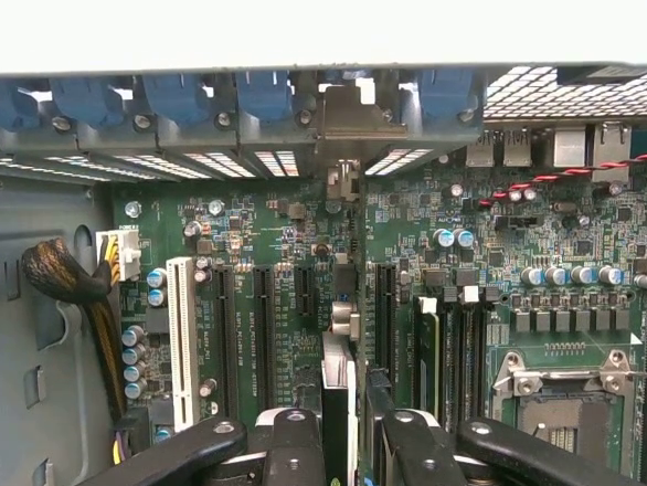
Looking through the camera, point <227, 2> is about 7 cm away.
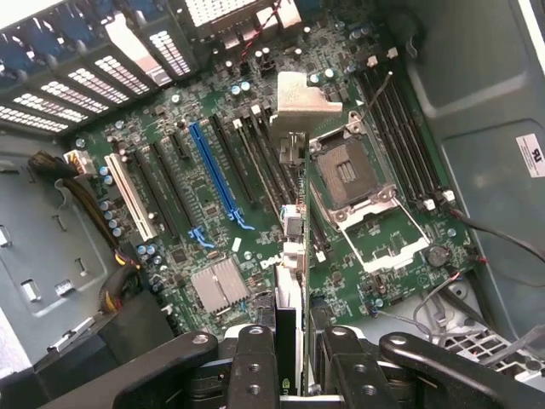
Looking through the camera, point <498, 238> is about 30 cm away.
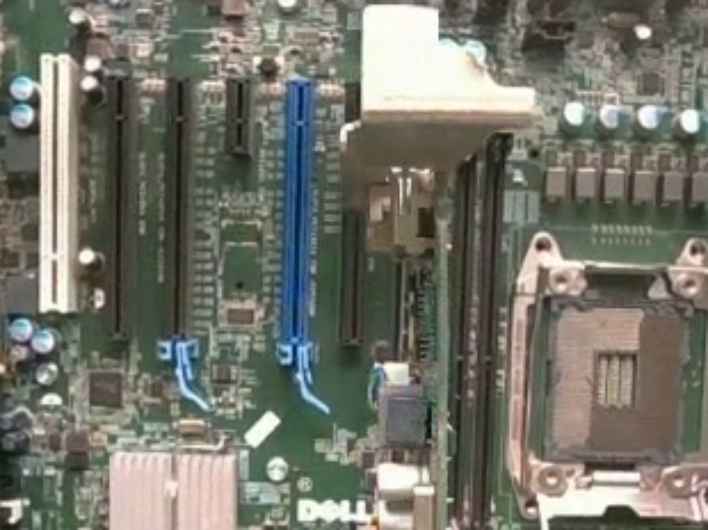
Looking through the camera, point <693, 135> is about 33 cm away.
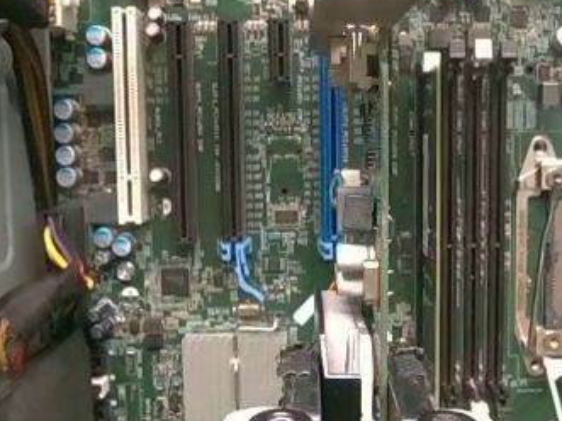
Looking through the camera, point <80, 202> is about 28 cm away.
